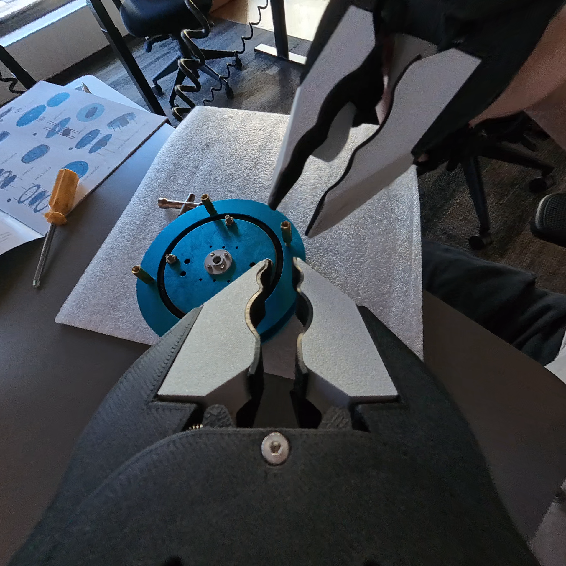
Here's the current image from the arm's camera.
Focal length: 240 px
what is distance of point (166, 319) to the camera
(Unit: cm)
Answer:
15.4 centimeters
Which is the closer of the two, point (508, 478) or point (95, 10)?
Answer:
point (508, 478)
Compared with point (291, 352), is point (513, 175) closer to the camera? Return a boolean.
Answer:
false
From this vantage point, how far off is point (92, 437)? (Unit: cm)
Answer:
5.6 centimeters
